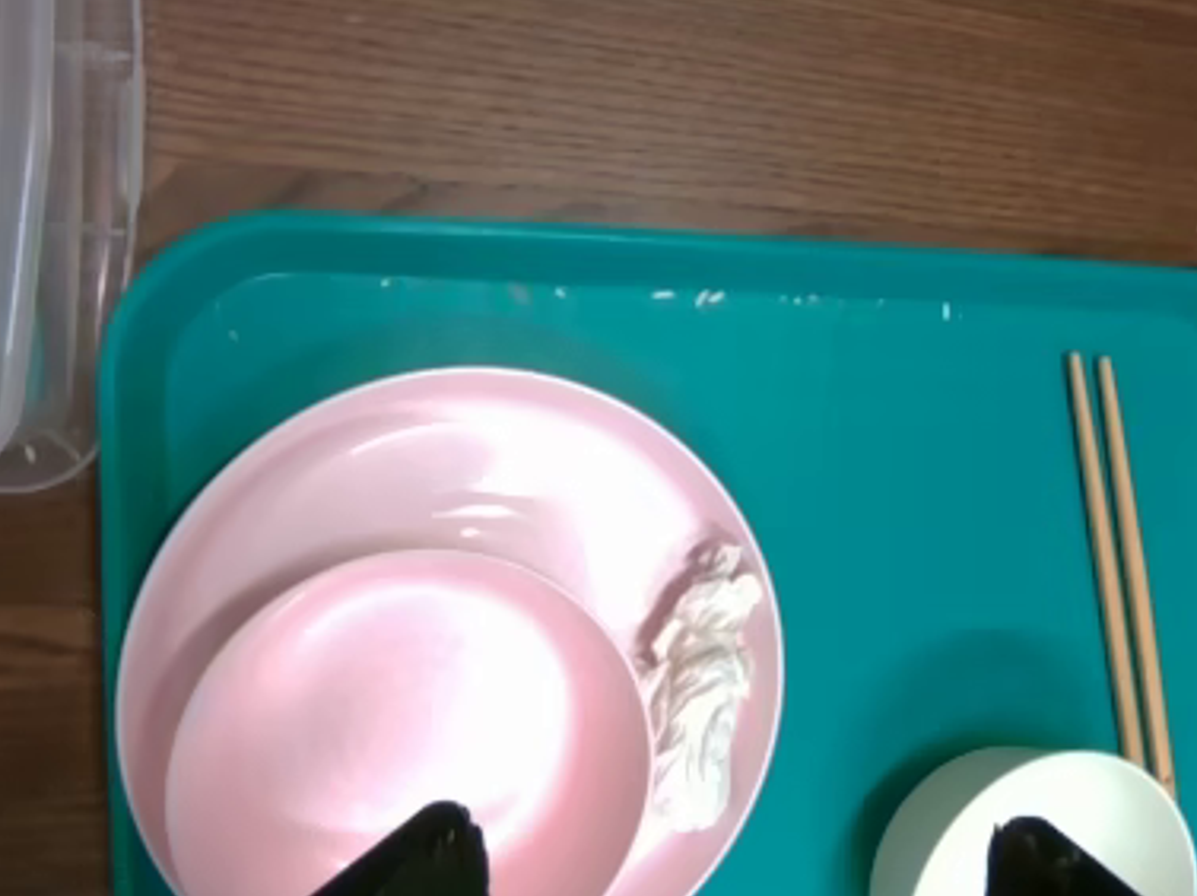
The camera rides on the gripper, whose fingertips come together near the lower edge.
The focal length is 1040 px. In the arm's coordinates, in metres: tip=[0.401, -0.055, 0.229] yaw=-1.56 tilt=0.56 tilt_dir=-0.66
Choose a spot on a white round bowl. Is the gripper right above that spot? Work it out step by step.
White round bowl: at (1077, 789)
Where the gripper would land: (457, 587)
Offset right in the image ≈ 0.196 m
Offset up in the image ≈ -0.069 m
Image right, in the arm's axes = (cos(yaw), sin(yaw)) = (cos(-1.56), sin(-1.56)) = (0.011, -1.000)
Image up, in the arm's axes = (-sin(yaw), cos(yaw)) = (1.000, 0.011)
Move = offset right × image right + offset up × image up = 0.196 × (0.011, -1.000) + (-0.069) × (1.000, 0.011) = (-0.067, -0.197) m
Goal = tip + move = (0.401, -0.055) + (-0.067, -0.197) = (0.334, -0.252) m
Length of the move = √((-0.067)² + (-0.197)²) = 0.208 m
Lined up (within 0.02 m)? 0.208 ≥ 0.02, so no
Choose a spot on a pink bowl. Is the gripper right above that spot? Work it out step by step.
Pink bowl: at (423, 681)
Where the gripper would land: (457, 587)
Offset right in the image ≈ -0.009 m
Offset up in the image ≈ -0.028 m
Image right, in the arm's axes = (cos(yaw), sin(yaw)) = (cos(-1.56), sin(-1.56)) = (0.011, -1.000)
Image up, in the arm's axes = (-sin(yaw), cos(yaw)) = (1.000, 0.011)
Move = offset right × image right + offset up × image up = -0.009 × (0.011, -1.000) + (-0.028) × (1.000, 0.011) = (-0.028, 0.009) m
Goal = tip + move = (0.401, -0.055) + (-0.028, 0.009) = (0.373, -0.046) m
Length of the move = √((-0.028)² + 0.009²) = 0.029 m
Lined up (within 0.02 m)? 0.029 ≥ 0.02, so no
